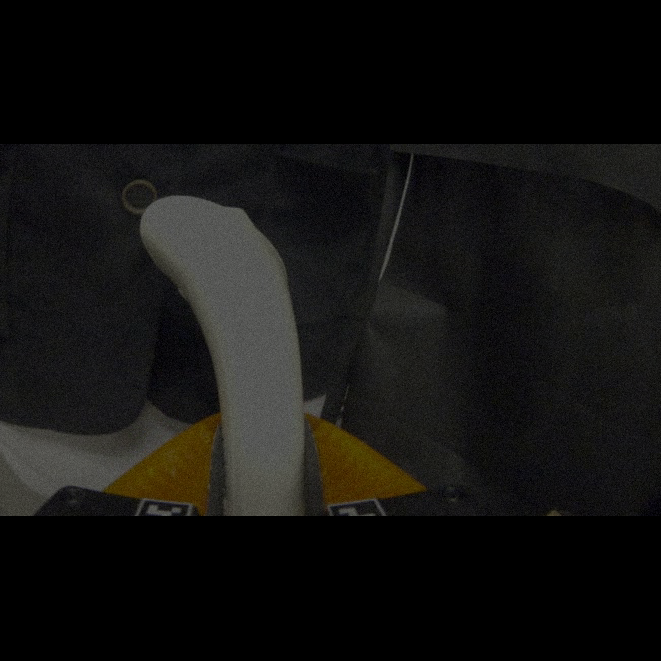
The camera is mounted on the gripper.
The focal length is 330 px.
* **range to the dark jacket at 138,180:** 16 centimetres
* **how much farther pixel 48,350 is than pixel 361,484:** 7 centimetres
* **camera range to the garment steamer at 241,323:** 12 centimetres
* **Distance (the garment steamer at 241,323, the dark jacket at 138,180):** 14 centimetres
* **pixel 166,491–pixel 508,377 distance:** 72 centimetres
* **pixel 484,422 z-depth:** 71 centimetres
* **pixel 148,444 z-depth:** 25 centimetres
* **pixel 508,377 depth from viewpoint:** 64 centimetres
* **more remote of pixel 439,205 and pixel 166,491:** pixel 439,205
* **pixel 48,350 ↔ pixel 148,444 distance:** 14 centimetres
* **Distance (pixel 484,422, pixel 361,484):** 74 centimetres
